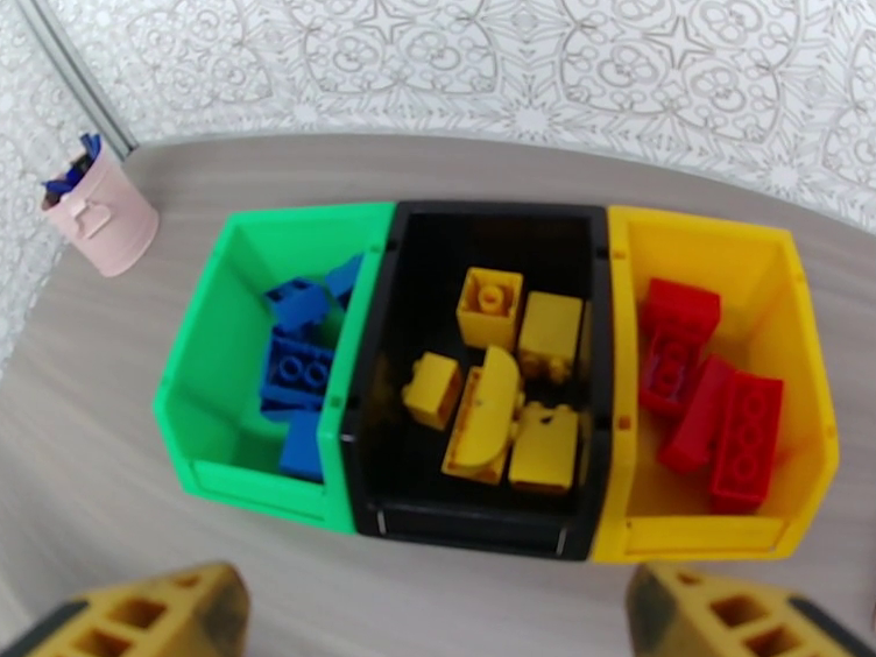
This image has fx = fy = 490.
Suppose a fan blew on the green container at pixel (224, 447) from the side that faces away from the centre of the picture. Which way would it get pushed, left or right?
right

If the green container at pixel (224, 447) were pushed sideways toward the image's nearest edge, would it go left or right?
left

